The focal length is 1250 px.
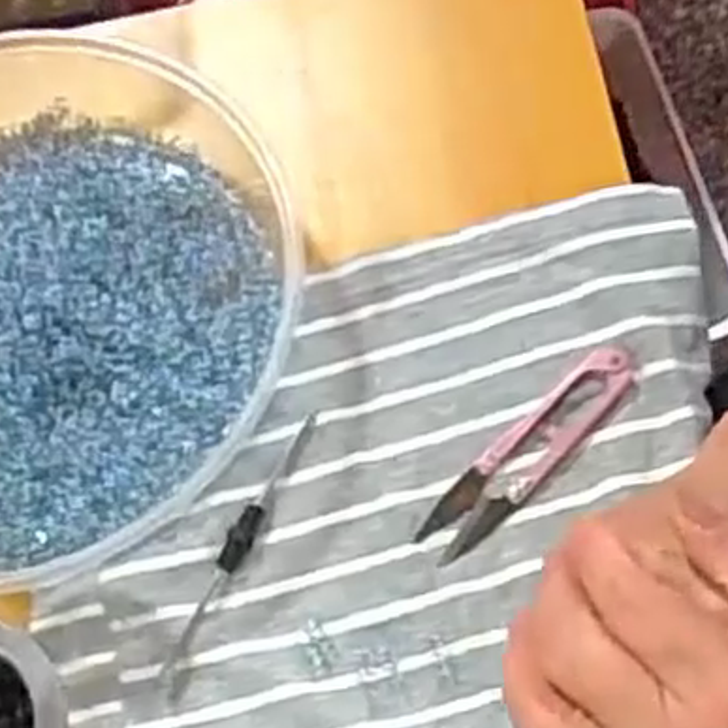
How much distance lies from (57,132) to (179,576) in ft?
0.667

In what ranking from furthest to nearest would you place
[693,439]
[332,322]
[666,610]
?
[332,322] > [693,439] > [666,610]

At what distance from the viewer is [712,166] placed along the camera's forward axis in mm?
1120

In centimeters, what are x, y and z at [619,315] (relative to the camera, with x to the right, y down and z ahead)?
(10.1, -1.9, 48.7)

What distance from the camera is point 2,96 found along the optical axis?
56.0cm

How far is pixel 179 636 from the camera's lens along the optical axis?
46.7 cm

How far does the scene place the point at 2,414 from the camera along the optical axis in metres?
0.495

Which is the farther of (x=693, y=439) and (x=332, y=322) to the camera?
(x=332, y=322)

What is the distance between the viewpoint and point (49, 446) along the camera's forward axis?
1.606 ft

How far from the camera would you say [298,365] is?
19.75 inches

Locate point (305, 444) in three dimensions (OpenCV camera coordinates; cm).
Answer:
(-2.2, 3.2, 48.9)

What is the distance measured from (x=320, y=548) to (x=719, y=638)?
17.2cm

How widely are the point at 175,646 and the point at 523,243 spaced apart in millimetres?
206

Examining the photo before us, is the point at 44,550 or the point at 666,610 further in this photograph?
the point at 44,550

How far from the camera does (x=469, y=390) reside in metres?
0.486

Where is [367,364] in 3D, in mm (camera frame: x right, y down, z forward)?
(2, 0, 497)

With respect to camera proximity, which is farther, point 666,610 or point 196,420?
point 196,420

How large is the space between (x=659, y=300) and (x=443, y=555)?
0.132 metres

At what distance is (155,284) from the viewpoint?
508 mm

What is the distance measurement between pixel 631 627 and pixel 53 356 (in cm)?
25.5

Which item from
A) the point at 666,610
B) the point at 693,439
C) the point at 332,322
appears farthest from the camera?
the point at 332,322

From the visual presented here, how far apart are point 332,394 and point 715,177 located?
723 millimetres

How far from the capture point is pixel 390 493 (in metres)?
0.475
